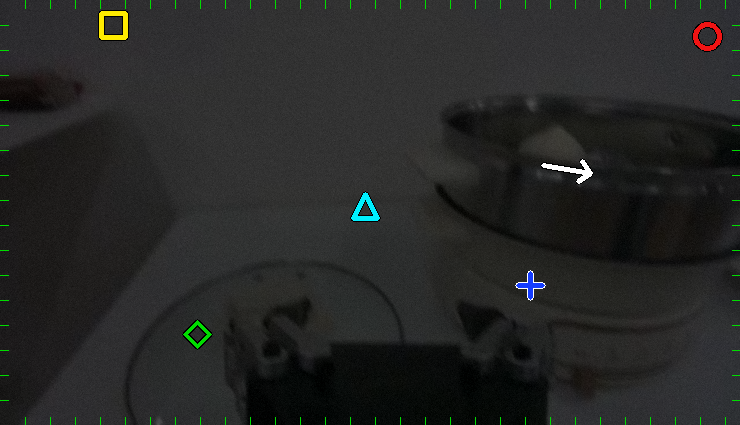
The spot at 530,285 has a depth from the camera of 13.1 in.
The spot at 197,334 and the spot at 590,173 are 16.2 in apart.
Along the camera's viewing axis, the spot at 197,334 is 16.6 in out.
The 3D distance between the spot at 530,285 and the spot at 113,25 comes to 26.3 in.
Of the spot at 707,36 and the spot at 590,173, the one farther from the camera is the spot at 707,36.
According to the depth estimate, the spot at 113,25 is 22.3 in from the camera.
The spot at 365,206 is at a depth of 27.9 in.
